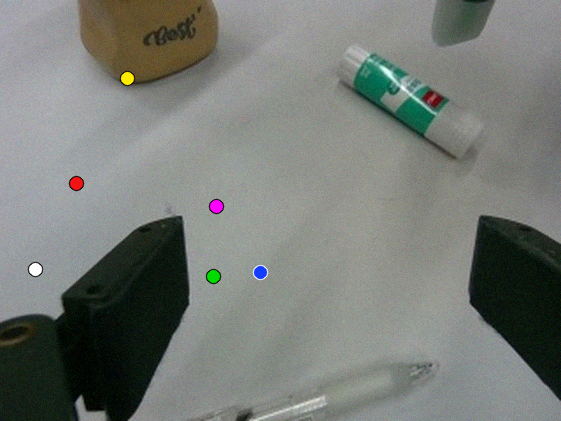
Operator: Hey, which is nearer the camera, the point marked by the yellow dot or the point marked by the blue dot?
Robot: the point marked by the blue dot
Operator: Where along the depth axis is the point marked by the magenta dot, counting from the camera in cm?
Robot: 20.8 cm
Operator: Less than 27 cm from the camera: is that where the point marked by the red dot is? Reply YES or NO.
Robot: YES
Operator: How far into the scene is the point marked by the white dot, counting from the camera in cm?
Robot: 18.6 cm
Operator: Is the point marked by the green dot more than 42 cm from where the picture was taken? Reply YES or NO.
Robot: NO
